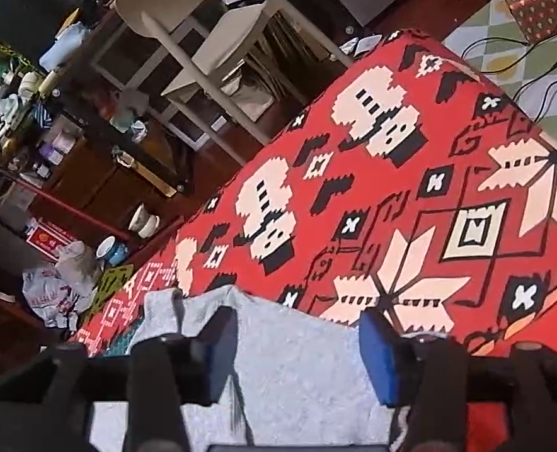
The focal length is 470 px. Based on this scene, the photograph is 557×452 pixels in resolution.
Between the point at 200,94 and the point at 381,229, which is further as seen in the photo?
the point at 200,94

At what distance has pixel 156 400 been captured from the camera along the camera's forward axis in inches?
2.75

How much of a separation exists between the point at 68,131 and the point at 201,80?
1.072m

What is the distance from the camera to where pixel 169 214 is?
1.940m

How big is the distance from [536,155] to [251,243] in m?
0.243

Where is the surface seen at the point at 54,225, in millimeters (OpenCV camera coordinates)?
(-1077, 5, 2070)

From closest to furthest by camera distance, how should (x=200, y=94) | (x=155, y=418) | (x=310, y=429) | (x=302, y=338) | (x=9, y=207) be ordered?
(x=155, y=418) → (x=310, y=429) → (x=302, y=338) → (x=200, y=94) → (x=9, y=207)

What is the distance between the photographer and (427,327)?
23.0cm

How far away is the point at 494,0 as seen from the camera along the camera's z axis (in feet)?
3.712

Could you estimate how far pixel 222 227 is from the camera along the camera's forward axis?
455 millimetres

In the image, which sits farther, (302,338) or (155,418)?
(302,338)

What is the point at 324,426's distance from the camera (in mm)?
234

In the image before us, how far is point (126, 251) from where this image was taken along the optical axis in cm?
203.6

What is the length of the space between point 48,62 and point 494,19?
1.508m

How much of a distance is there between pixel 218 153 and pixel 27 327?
1.545 meters

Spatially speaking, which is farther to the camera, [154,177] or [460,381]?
[154,177]

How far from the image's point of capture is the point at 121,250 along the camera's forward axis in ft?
6.710

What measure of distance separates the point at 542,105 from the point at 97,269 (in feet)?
6.509

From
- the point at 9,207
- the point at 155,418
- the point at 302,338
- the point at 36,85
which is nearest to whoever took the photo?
the point at 155,418

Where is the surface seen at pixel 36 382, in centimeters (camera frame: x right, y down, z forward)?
(-4.6, 3.0, 7.7)

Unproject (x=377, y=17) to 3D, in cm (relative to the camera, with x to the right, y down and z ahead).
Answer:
(36.0, -76.1, 156.8)

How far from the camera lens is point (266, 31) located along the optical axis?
160.3 cm

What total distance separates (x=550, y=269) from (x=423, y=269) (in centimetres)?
7.6
